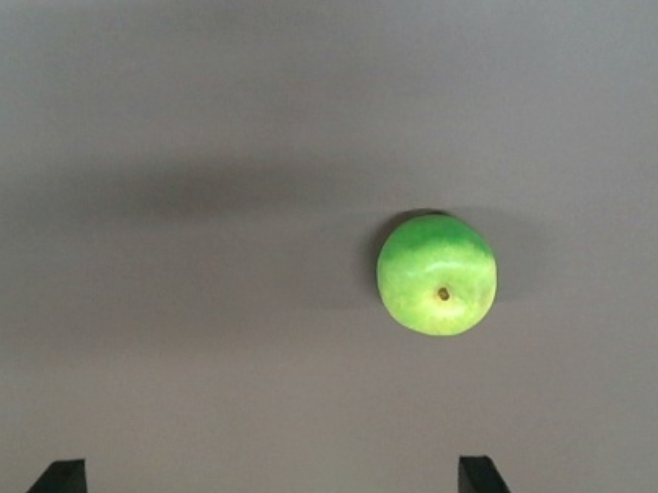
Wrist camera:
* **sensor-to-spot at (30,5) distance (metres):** 0.401
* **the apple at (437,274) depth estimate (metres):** 0.414
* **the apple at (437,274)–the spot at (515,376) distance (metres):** 0.164
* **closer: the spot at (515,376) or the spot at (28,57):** spot at (28,57)
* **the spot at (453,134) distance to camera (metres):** 0.433
